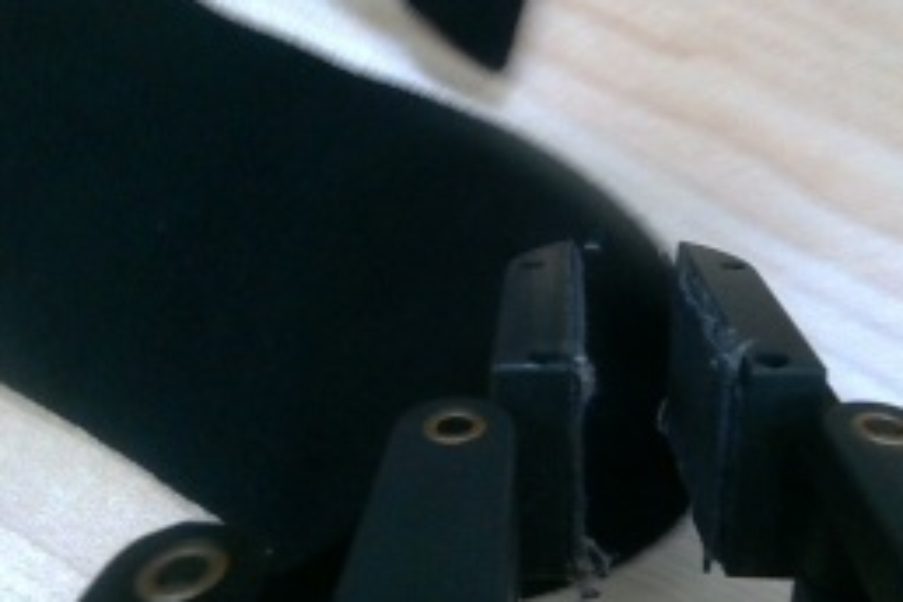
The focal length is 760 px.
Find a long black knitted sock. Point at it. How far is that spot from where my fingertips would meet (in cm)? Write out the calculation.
Where the fingertips would meet: pixel (608, 320), depth ≈ 11.2 cm
Long black knitted sock: pixel (187, 229), depth ≈ 13.4 cm
Ahead = object depth − fingertip depth = 13.4 − 11.2 = 2.2 cm
Right of the fingertips ≈ -7.2 cm
Down from the fingertips ≈ -1.5 cm
Straight-line distance = √(ahead² + right² + down²) = √(2.2² + (-7.2)² + (-1.5)²) = 7.7 cm
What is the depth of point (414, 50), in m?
0.16
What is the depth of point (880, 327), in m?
0.14
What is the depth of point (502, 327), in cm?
8.5
